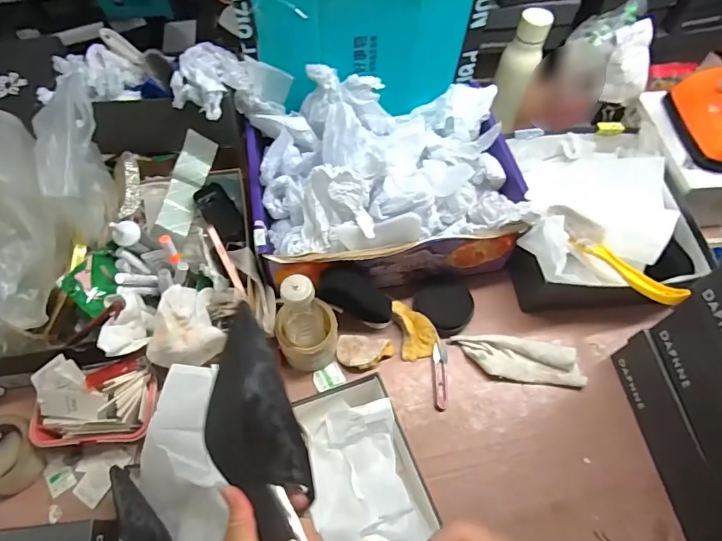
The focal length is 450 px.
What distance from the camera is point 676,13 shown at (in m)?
0.900

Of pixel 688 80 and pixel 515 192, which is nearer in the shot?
pixel 515 192

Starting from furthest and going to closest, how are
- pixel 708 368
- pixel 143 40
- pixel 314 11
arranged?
pixel 143 40 > pixel 314 11 > pixel 708 368

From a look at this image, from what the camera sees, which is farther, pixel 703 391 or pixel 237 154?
pixel 237 154

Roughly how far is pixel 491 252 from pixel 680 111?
388mm

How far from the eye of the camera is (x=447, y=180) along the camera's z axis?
0.675 meters

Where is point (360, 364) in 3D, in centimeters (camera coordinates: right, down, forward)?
(-0.3, 14.2, 66.0)

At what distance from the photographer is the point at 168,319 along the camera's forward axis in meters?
0.554

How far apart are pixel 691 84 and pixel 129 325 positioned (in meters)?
0.913

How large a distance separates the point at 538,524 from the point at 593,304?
0.327 metres

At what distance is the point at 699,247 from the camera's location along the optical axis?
689 millimetres

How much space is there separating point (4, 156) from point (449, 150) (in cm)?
59.2

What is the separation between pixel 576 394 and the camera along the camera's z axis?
26.17 inches

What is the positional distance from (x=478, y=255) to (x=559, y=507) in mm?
358

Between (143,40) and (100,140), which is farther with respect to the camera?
(143,40)

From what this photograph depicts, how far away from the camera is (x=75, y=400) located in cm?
56.0

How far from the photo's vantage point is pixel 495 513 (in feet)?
1.888

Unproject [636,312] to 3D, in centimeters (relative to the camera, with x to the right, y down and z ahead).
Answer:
(38.5, 6.2, 65.3)

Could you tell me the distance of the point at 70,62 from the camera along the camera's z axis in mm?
711

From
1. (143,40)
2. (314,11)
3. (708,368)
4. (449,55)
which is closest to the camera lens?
(708,368)

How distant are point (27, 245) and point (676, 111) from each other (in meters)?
0.986

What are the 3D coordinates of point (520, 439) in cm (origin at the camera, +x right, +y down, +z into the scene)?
(22.2, 23.9, 63.3)

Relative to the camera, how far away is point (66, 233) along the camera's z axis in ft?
2.017
